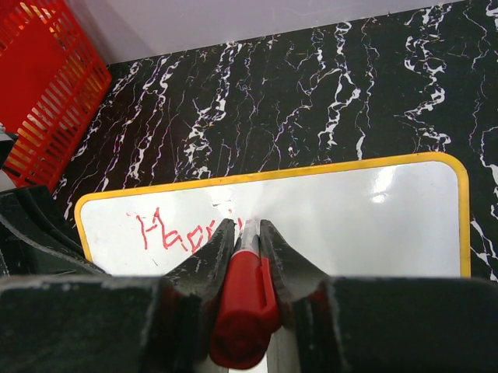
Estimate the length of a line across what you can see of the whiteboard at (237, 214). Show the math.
Physical size ≈ 29.6 cm
Opposite edges: (75, 214), (468, 214)
Apparent size = 468 - 75 = 393 px
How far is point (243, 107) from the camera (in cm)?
50.3
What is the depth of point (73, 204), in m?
0.505
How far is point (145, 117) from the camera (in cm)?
57.1
